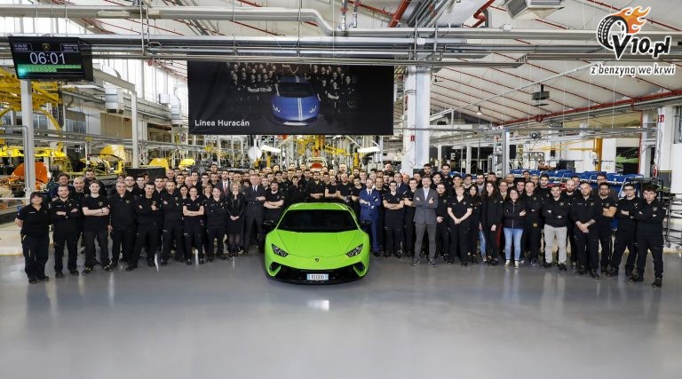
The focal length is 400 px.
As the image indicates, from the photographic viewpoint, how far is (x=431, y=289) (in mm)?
5438

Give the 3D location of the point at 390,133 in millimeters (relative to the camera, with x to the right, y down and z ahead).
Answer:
(1027, -1165, 8391)

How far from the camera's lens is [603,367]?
3455 mm

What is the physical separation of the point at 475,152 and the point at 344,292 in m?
29.5

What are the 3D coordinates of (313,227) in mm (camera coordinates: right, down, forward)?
(-402, 567, 5980)

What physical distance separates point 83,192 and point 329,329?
200 inches

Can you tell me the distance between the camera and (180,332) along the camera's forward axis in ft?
13.3

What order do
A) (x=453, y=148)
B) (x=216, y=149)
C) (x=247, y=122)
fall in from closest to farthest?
(x=247, y=122) < (x=216, y=149) < (x=453, y=148)

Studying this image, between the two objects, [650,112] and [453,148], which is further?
[453,148]

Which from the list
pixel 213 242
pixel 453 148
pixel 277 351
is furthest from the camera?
pixel 453 148

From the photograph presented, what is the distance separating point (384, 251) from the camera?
725 centimetres

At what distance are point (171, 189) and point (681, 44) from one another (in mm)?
9441

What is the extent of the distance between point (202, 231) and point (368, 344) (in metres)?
4.19

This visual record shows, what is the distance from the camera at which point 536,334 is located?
408 centimetres

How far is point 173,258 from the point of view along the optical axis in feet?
22.8

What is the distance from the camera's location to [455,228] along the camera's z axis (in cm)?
667

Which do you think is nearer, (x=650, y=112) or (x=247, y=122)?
(x=247, y=122)

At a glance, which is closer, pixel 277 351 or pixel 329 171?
pixel 277 351

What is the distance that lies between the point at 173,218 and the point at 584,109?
63.3 ft

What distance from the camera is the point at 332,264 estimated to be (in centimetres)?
523

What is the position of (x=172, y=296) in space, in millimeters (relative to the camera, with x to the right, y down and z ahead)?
(-2135, 1352, 5109)

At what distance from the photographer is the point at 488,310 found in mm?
4719

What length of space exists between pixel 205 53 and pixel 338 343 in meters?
5.86
